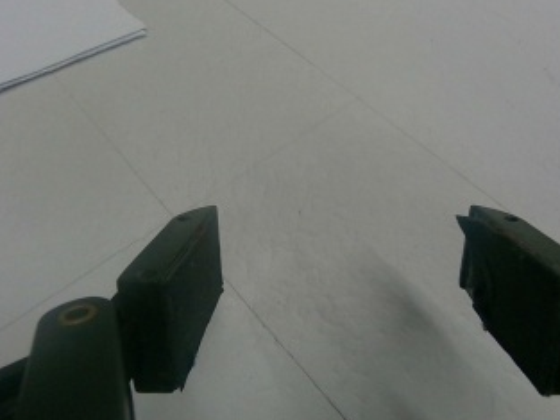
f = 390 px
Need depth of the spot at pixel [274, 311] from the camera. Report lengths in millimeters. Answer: 118
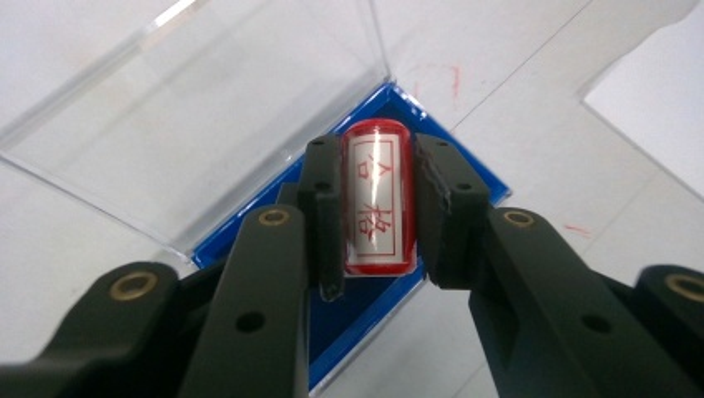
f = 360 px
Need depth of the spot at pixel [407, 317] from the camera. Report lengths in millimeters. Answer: 176
